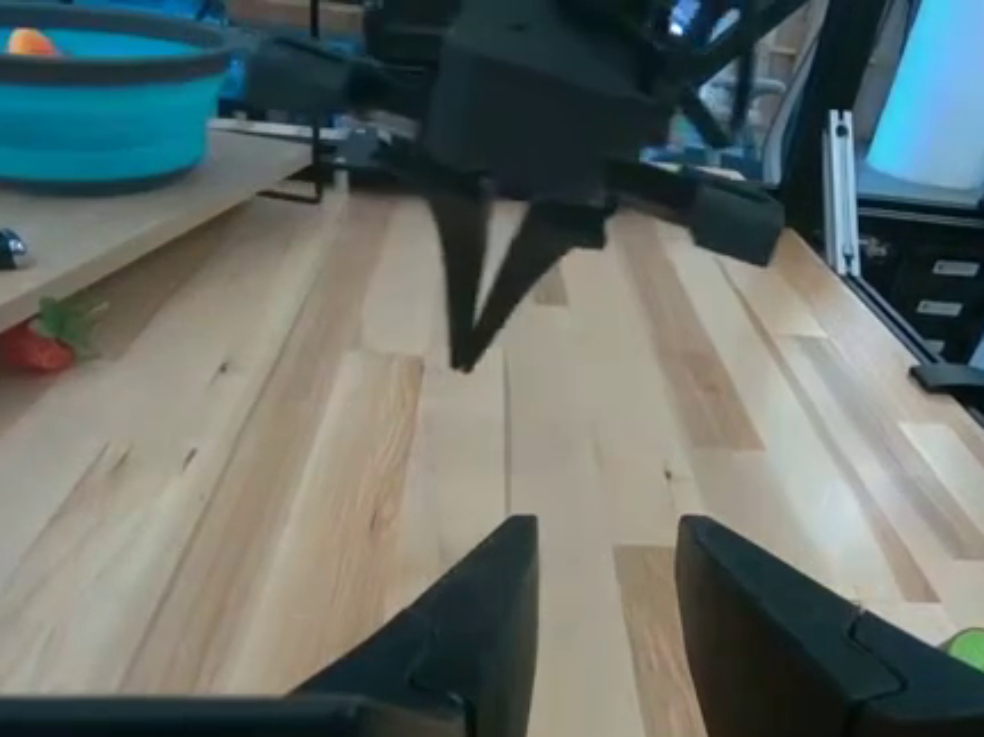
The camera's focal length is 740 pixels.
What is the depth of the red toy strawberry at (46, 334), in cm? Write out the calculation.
Real span ~ 3.7 cm
Endpoints: (41, 373), (52, 299)
Span in the image = sqrt((52 - 41)**2 + (373 - 299)**2) = 75 px
Distance from the camera = focal length * real span / span in the image = 740 * 3.7 / 75 = 36.5 cm
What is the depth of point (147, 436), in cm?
32.9
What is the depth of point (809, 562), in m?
0.311
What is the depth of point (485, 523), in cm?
30.9
